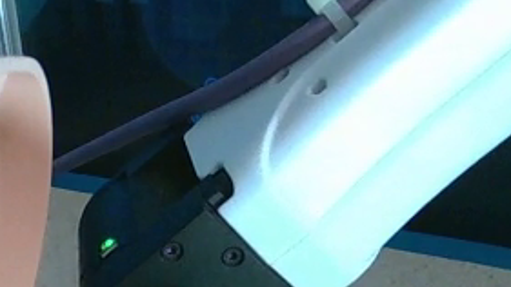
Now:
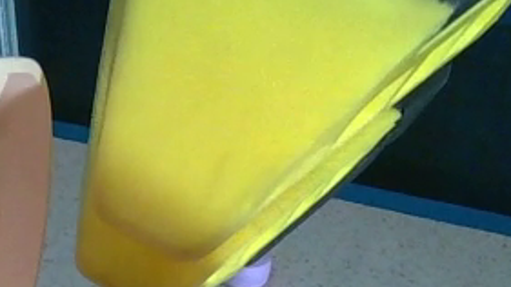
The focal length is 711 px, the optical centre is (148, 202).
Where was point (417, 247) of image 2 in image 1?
[408, 283]
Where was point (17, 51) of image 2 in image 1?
hidden
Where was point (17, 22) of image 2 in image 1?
hidden
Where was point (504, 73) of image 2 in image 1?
hidden
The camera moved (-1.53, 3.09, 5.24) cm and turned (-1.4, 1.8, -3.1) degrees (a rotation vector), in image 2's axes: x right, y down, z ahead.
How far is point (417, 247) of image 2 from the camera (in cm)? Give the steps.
Match in image 1: (408, 283)
Lens distortion: small
Without the rotation = (408, 283) rotated by (1.4, -1.8, 3.1) degrees = (378, 278)
Parallax in x = 378 - 417 = -39 px
Pixels from centre = 378 - 148 = 230 px
Depth = (focal length * move right - pixels from centre * move ahead) / parallax = (711 * (-1.53) - 230 * 5.24) / (-39) = (-1087.83 - 1205.2) / (-39) = -2293.03 / (-39) = 58.8 cm
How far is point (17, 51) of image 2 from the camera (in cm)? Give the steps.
Match in image 1: hidden, so can't triangulate
Depth by eye ≈ 84.3 cm
